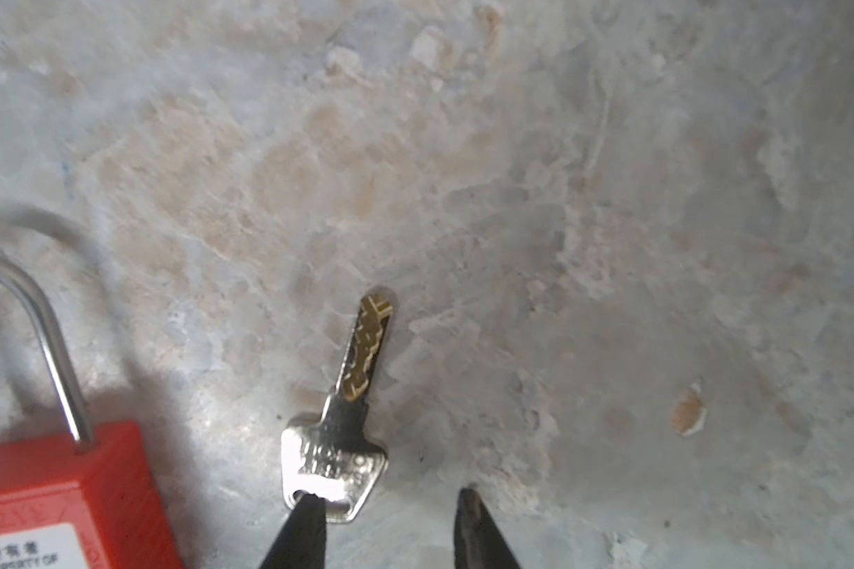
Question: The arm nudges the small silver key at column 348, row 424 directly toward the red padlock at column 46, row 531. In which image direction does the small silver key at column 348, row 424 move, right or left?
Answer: left

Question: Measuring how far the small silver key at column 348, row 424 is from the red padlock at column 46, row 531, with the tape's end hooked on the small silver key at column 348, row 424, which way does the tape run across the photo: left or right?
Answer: left

